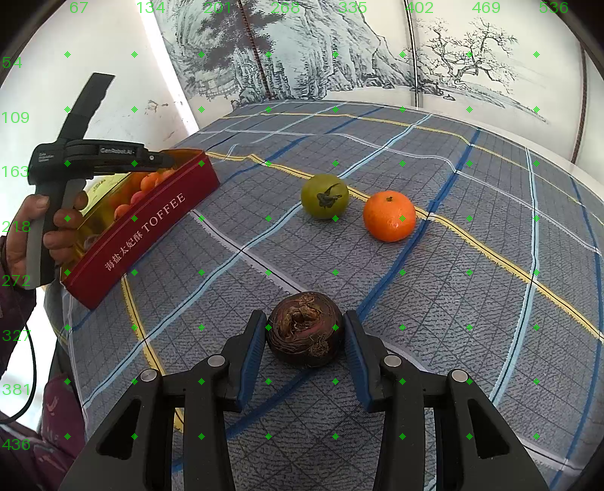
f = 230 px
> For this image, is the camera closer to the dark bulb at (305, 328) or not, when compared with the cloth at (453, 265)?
Yep
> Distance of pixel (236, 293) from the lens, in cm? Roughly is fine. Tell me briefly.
It's 16 cm away.
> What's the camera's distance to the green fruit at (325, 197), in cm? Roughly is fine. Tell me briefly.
That's 17 cm.
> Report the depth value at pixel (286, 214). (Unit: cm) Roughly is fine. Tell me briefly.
Pixel (286, 214) sits about 20 cm away.
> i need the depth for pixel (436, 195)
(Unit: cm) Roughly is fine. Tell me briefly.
18 cm, roughly.
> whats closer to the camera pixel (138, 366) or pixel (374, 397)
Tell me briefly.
Going with pixel (374, 397).
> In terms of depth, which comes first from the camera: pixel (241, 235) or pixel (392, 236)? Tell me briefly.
The nearer one is pixel (392, 236).
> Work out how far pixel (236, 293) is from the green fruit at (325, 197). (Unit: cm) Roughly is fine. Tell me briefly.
9 cm or so.
